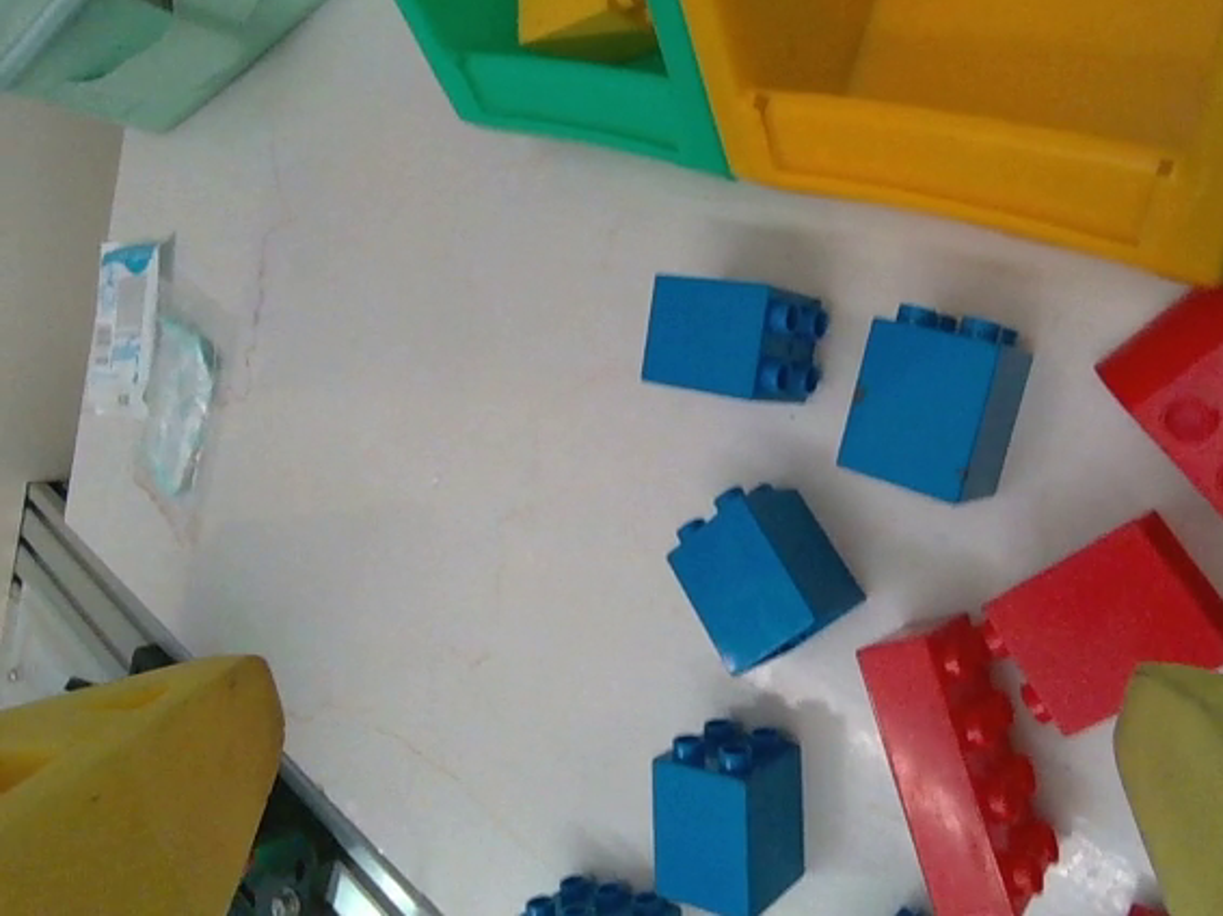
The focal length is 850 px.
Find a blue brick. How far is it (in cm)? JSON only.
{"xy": [938, 392], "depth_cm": 19.7}
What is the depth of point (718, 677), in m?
0.266
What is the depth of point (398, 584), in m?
0.361
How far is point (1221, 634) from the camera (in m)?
0.165
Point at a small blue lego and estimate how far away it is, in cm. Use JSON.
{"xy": [727, 785], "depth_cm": 22.7}
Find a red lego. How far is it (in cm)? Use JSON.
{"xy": [1217, 387], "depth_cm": 17.6}
